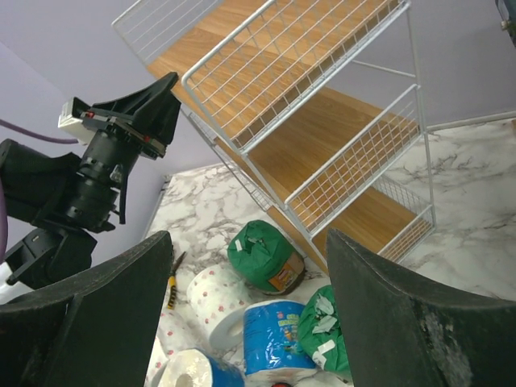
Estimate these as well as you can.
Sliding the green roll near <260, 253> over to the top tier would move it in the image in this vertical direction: up.
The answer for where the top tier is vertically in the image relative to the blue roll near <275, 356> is up.
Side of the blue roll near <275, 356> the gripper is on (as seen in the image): left
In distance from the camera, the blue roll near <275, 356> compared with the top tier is farther.
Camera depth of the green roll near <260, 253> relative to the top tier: farther.
